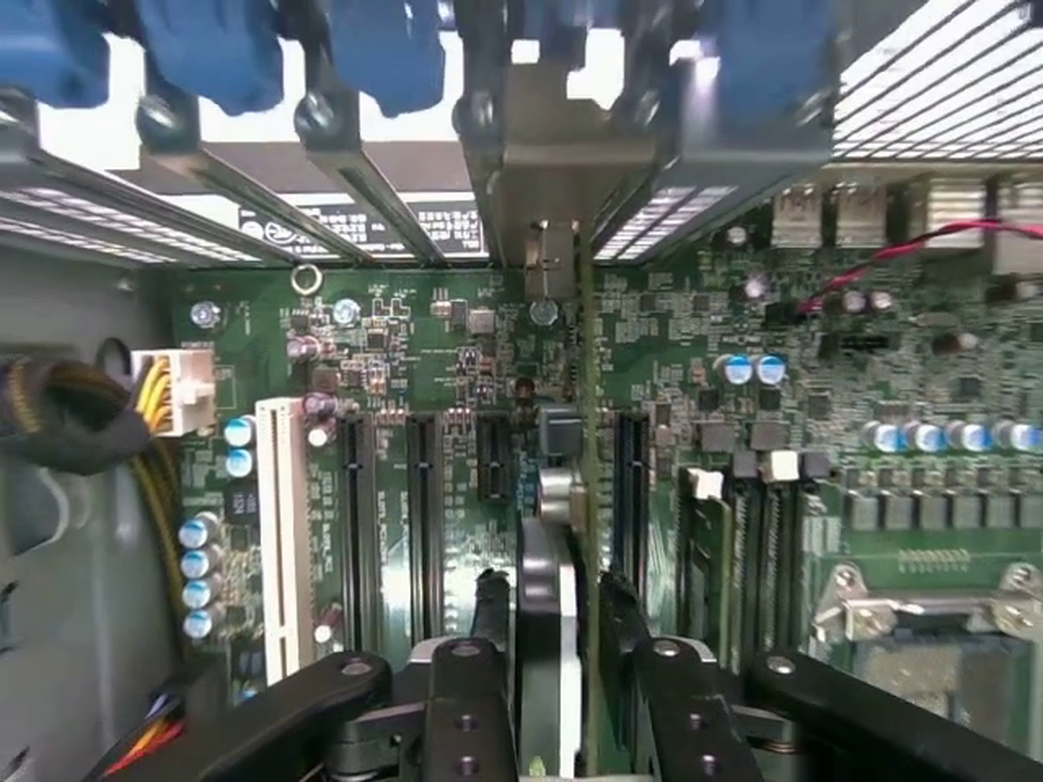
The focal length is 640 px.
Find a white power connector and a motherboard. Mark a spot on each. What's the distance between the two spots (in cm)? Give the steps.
White power connector: at (193, 390), depth: about 17.2 cm
Motherboard: at (827, 476), depth: about 17.7 cm
Offset across the image: about 17.5 cm
Depth offset = 17.7 - 17.2 = 0.5 cm
Straight-line distance = sqrt(offset across the image^2 + depth offset^2) = sqrt(17.5^2 + 0.5^2) = 17.5 cm
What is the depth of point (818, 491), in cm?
19.5
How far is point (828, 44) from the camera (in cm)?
7.1
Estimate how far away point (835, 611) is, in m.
0.20
